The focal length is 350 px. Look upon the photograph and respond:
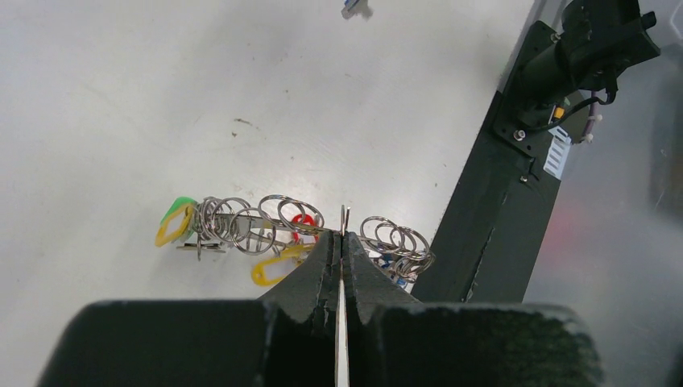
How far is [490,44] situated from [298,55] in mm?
256

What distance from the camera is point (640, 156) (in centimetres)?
49.4

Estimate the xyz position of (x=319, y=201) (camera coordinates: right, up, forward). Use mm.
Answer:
(-27, -5, 352)

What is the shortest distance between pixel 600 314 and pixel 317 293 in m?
0.481

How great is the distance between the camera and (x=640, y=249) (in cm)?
46.0

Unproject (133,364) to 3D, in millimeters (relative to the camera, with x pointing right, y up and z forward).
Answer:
(-19, -15, 30)

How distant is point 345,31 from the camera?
0.397 meters

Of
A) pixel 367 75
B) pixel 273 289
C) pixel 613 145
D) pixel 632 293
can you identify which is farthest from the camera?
pixel 613 145

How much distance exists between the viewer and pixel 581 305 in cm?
41.6

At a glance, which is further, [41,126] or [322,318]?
[41,126]

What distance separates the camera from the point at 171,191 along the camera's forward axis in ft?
1.041

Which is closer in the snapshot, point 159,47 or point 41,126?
point 41,126

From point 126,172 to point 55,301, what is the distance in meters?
0.117

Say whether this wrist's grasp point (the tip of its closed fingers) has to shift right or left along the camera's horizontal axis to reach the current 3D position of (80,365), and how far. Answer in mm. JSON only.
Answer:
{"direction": "left", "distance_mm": 22}

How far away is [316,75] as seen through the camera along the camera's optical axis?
37.8cm

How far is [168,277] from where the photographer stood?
0.994ft

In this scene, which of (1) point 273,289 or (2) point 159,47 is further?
(2) point 159,47

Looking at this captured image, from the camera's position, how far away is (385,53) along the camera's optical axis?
1.330 feet

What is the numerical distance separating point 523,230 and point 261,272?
0.995 feet

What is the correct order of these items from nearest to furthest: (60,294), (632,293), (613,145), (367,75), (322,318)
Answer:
(322,318)
(60,294)
(367,75)
(632,293)
(613,145)

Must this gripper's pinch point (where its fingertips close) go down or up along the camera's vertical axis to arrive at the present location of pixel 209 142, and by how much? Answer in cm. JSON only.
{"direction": "up", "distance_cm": 7.0}

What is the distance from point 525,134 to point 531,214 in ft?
0.325

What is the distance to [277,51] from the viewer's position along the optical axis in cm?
37.2

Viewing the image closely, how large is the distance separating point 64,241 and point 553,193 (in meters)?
0.518

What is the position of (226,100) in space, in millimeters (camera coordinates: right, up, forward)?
(-119, 96, 347)

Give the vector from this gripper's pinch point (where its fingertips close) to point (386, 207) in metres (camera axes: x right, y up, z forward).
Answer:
(0.044, 0.007, 0.221)

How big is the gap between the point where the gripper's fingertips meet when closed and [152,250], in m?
0.230
